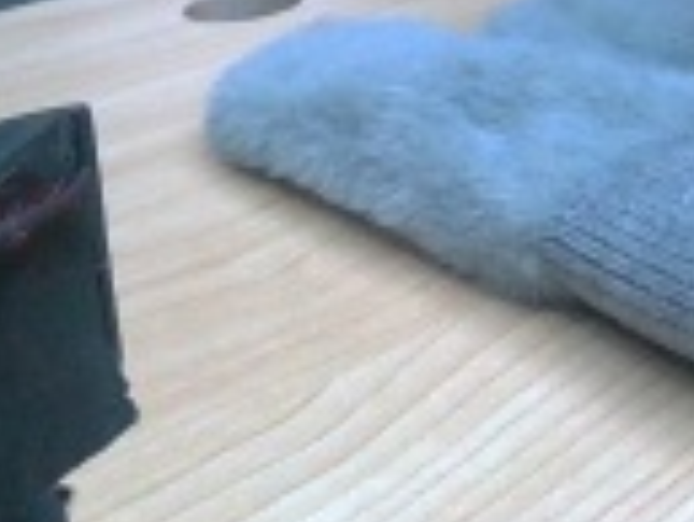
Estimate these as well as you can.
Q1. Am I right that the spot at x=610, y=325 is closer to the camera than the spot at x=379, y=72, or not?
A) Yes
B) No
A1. A

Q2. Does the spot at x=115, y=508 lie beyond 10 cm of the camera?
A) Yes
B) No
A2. A

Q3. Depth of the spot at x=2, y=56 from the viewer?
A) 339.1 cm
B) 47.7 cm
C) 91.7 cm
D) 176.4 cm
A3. B

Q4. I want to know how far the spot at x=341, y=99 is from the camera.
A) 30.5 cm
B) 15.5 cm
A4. A

